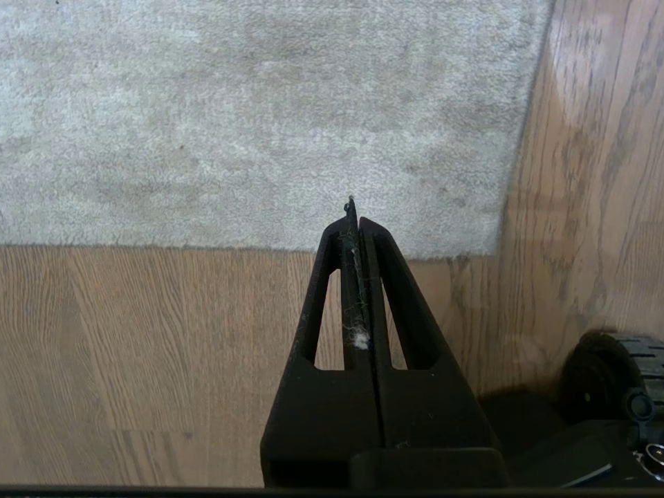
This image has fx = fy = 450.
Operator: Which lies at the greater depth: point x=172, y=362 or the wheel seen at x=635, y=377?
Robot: point x=172, y=362
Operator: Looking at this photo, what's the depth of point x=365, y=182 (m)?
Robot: 0.457 m
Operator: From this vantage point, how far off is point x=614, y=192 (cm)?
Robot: 47.9 cm
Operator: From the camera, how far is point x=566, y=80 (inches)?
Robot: 17.1 in
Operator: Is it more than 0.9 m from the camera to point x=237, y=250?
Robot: no
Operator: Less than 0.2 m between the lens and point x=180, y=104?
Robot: no
